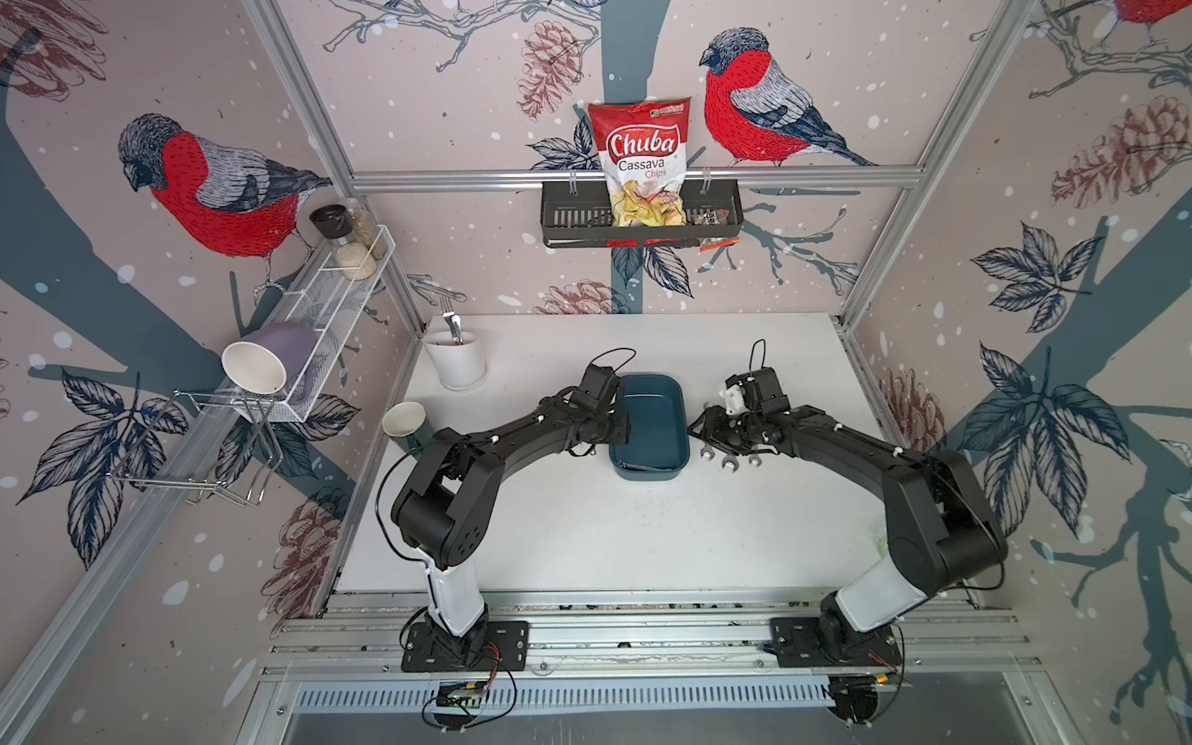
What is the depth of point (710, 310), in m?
1.257
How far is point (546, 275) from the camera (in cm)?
118.2
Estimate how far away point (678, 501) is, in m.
0.914
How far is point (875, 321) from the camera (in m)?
1.225
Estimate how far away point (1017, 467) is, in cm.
76.3
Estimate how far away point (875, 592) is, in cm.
57.4
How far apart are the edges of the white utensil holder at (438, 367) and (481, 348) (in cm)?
12.1
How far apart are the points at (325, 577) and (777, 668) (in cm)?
83.8
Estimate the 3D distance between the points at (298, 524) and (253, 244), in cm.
49.5
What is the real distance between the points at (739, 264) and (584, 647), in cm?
92.7
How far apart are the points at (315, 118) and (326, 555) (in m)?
0.835
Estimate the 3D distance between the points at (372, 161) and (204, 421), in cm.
59.2
